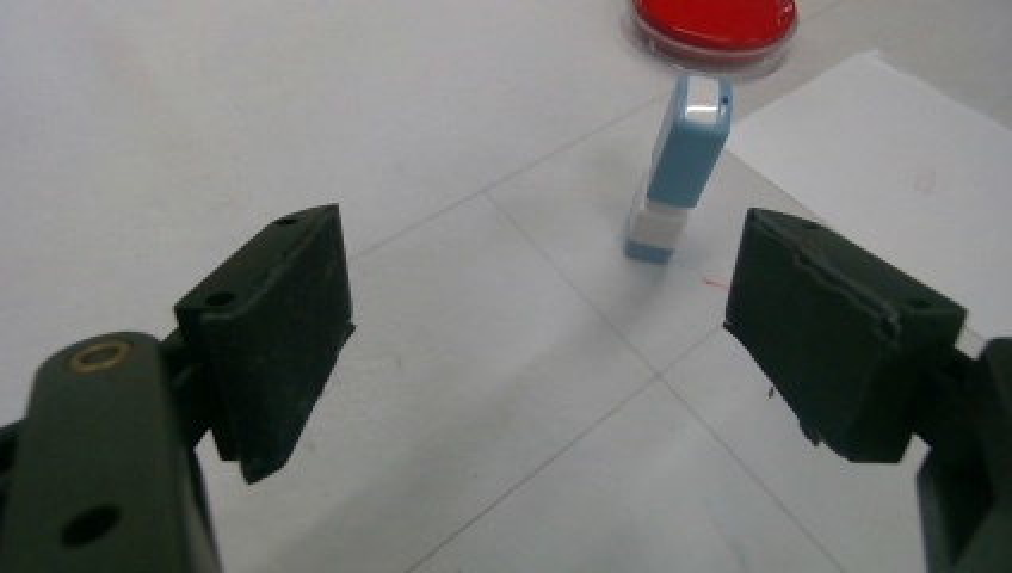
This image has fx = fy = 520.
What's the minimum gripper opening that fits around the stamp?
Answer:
Just about 16 millimeters.
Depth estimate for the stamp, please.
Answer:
I'd estimate 141 millimeters.
